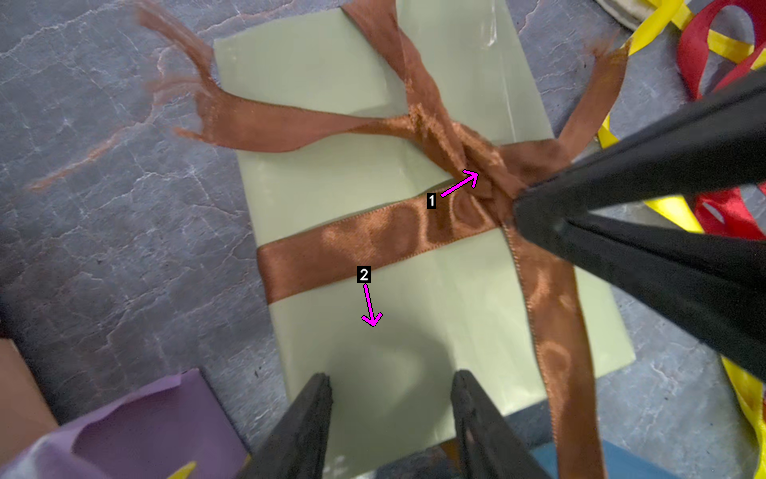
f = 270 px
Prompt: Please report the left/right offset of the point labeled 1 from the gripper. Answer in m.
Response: Right: 0.035 m

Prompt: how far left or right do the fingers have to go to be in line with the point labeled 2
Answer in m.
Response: Left: 0.005 m

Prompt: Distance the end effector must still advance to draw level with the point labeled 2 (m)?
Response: About 0.011 m

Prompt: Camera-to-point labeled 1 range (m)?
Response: About 0.104 m

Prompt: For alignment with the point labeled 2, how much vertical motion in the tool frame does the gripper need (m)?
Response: Up: 0.017 m

